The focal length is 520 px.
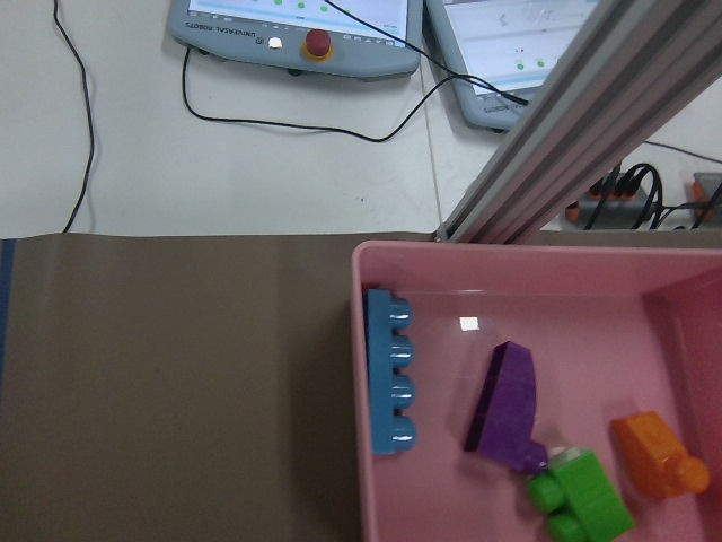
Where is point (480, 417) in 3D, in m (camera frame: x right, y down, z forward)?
(0.096, 0.115, 0.424)

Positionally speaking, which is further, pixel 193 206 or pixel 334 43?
pixel 334 43

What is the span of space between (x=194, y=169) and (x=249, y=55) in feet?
0.498

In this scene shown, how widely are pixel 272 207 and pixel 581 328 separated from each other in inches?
13.62

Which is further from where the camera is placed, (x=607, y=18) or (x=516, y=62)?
(x=516, y=62)

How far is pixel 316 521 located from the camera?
0.400m

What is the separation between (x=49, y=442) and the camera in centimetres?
39.5

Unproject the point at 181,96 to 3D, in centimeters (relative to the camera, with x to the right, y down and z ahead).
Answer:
(-21.4, -21.1, 62.3)

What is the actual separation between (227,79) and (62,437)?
43.8 cm

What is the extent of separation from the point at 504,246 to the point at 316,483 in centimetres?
23.2

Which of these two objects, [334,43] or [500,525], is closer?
[500,525]

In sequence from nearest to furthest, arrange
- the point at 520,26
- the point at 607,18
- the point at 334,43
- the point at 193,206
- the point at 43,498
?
1. the point at 607,18
2. the point at 43,498
3. the point at 193,206
4. the point at 334,43
5. the point at 520,26

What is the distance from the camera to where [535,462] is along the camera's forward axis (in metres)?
0.408

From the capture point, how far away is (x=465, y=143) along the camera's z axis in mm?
652

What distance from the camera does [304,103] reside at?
64.1cm

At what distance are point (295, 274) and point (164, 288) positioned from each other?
109mm

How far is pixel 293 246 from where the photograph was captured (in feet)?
1.527

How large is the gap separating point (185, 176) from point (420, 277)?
316mm

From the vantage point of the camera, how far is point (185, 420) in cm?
41.1

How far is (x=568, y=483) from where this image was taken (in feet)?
1.317

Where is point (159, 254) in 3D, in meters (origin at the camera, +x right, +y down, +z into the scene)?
(-0.173, -0.017, 0.449)

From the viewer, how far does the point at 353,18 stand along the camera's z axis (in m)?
0.649

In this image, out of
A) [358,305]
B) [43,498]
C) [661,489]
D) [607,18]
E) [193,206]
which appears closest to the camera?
[607,18]
